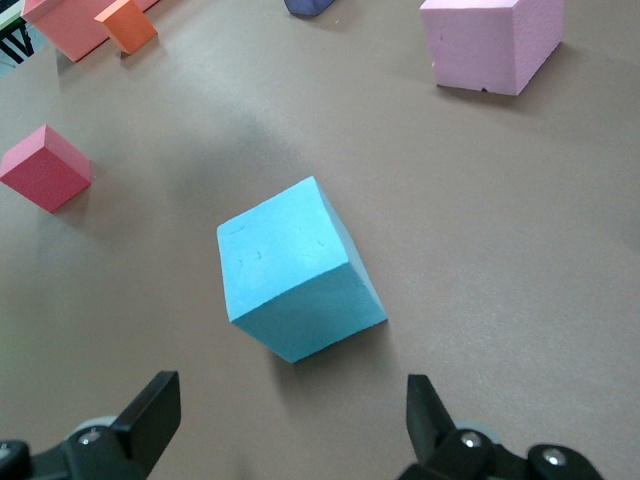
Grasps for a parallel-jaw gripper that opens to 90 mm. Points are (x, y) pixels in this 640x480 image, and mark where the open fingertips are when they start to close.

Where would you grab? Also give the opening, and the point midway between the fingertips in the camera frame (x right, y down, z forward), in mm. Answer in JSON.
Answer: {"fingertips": [[240, 334], [349, 208]], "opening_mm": 90, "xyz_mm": [-13, 15, 209]}

